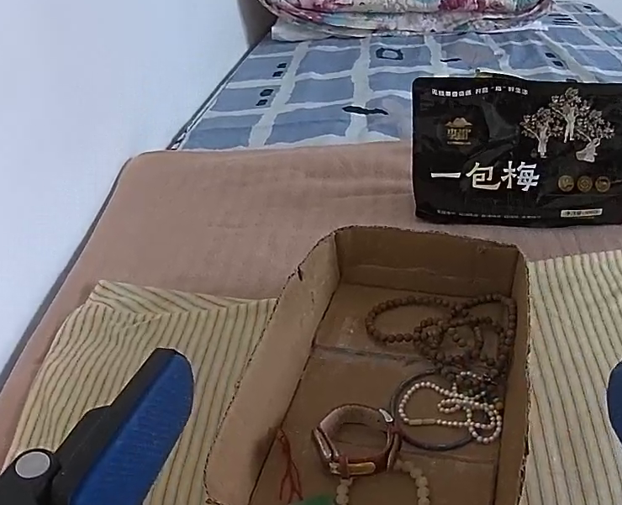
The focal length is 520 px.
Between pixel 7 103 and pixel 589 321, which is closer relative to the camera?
pixel 589 321

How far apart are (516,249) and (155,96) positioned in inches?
24.01

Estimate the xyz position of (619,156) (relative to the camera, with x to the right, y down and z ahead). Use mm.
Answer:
(308, -94, 449)

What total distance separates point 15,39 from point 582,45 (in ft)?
3.742

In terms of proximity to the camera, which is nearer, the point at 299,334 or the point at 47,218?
the point at 299,334

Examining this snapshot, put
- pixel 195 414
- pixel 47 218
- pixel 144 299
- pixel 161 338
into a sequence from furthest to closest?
pixel 47 218 → pixel 144 299 → pixel 161 338 → pixel 195 414

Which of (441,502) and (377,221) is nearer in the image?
(441,502)

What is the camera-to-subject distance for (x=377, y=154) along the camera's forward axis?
0.656 metres

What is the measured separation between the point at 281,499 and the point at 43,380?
0.246m

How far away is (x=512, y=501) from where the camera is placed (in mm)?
241

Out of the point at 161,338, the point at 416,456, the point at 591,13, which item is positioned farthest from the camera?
the point at 591,13

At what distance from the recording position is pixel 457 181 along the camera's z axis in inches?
19.85

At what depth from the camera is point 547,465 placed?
0.991ft

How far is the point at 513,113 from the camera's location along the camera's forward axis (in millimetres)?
470

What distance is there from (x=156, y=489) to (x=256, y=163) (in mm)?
448

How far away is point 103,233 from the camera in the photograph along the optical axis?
587 millimetres

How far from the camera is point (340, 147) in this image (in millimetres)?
677

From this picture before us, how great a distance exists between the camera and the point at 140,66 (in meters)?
0.714

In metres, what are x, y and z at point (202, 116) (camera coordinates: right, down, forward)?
(-0.199, -0.238, 0.890)

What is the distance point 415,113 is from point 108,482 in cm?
47.1

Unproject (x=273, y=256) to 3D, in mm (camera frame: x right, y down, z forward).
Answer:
(-38, 4, 525)

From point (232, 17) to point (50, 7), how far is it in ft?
2.201

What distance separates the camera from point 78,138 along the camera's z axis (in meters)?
0.579
